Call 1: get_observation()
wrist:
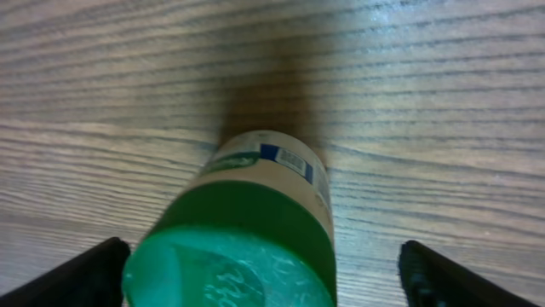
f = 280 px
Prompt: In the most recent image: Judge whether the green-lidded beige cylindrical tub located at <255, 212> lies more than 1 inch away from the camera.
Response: yep

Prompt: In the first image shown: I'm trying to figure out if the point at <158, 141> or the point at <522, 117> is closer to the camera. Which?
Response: the point at <522, 117>

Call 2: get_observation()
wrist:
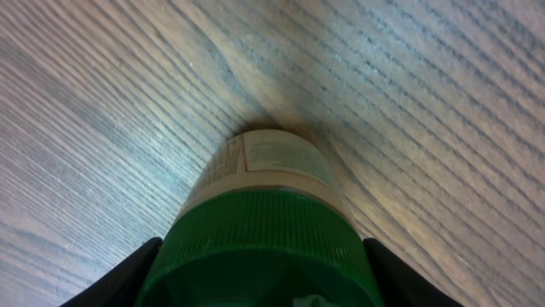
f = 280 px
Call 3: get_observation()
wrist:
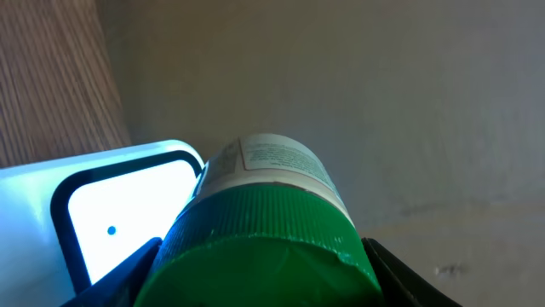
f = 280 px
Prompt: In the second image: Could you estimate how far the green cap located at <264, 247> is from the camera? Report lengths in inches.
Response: about 2.4 inches

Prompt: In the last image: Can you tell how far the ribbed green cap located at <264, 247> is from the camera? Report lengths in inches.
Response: about 2.4 inches

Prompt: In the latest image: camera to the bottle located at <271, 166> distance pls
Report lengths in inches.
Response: about 3.5 inches

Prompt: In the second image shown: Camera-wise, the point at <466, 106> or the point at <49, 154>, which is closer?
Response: the point at <466, 106>

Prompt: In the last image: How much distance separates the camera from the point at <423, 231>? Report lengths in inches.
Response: about 7.4 inches

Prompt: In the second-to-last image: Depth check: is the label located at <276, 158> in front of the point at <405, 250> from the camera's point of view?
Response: yep

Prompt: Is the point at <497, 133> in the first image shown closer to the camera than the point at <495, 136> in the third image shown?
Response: yep

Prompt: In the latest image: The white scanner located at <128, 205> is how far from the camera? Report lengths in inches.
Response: about 5.4 inches

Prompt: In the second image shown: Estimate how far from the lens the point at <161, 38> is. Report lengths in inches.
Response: about 4.9 inches

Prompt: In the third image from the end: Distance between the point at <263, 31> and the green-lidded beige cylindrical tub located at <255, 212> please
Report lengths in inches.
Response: about 3.6 inches

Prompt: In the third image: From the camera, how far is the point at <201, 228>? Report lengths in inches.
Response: about 2.6 inches

